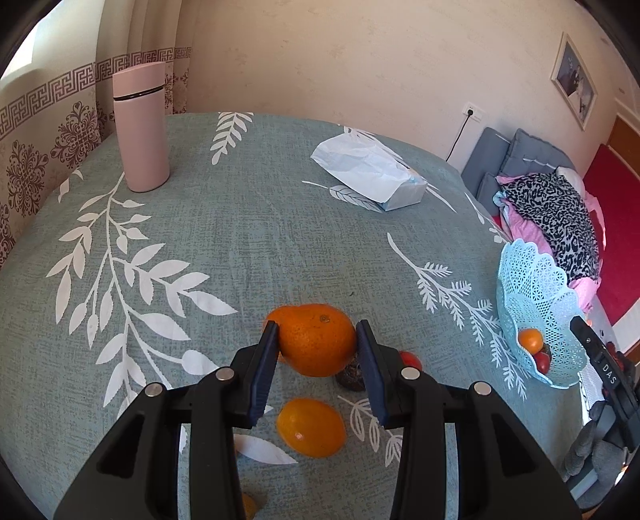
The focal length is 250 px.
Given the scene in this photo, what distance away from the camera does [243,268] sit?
0.215m

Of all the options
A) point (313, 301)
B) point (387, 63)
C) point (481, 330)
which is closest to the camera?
point (313, 301)

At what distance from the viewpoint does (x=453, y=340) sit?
0.707 ft

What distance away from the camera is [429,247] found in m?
0.299

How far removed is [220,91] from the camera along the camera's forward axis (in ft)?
2.727

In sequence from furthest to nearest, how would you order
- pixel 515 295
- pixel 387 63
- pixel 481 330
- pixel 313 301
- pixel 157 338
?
pixel 387 63 > pixel 515 295 > pixel 481 330 > pixel 313 301 > pixel 157 338

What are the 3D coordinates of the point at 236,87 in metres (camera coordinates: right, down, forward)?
(-0.358, -0.779, 0.841)

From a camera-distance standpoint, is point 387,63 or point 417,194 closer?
point 417,194

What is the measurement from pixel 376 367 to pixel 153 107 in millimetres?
310

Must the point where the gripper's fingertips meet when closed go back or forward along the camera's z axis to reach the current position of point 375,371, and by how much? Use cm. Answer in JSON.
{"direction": "back", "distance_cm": 5.0}

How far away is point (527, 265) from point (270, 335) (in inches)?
15.23

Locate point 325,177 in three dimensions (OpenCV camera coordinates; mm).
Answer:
(13, -128, 347)

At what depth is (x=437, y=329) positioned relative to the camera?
0.220m

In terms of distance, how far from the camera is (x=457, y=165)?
139.2cm

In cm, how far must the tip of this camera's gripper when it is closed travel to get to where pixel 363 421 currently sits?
9.1

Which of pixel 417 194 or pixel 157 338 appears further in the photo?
pixel 417 194

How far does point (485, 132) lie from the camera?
1168 millimetres

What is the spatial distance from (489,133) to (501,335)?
5.229ft

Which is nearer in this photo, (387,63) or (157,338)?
(157,338)

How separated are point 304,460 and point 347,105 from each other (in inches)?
50.13

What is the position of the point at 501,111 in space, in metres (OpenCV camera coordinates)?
(1.234, -1.026, 1.052)

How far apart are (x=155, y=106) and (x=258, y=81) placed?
0.909 meters

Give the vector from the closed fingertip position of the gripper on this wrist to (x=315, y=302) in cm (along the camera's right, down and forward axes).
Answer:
(-0.1, -0.2, 8.1)

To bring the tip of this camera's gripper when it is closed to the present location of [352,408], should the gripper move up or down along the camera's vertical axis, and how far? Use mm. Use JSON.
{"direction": "down", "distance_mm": 71}

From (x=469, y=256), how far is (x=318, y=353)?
1.021 ft

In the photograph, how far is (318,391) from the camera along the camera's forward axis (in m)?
0.162

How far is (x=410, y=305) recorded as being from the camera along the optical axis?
23.2cm
